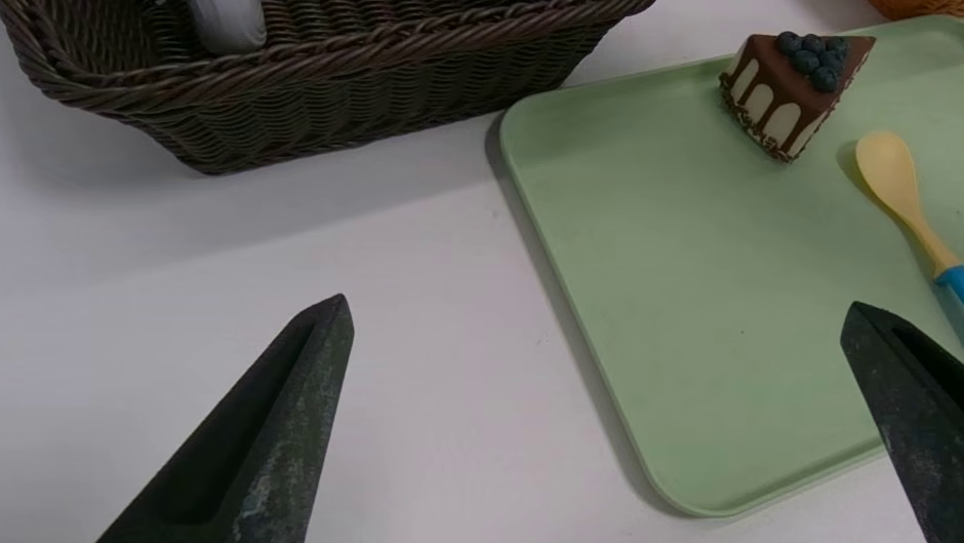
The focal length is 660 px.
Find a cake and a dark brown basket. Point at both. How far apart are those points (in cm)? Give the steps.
Cake: pixel (789, 76), depth ~ 39.1 cm
Dark brown basket: pixel (406, 50), depth ~ 29.3 cm
Gap across the image ~ 20.8 cm
Depth gap = 39.1 - 29.3 = 9.8 cm
Straight-line distance = sqrt(gap across the image**2 + depth gap**2) = sqrt(20.8**2 + 9.8**2) = 23.0 cm
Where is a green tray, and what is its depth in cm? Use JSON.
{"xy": [716, 245], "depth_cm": 38.6}
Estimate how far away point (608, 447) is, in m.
0.329
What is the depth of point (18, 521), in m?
0.282
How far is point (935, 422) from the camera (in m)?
0.095
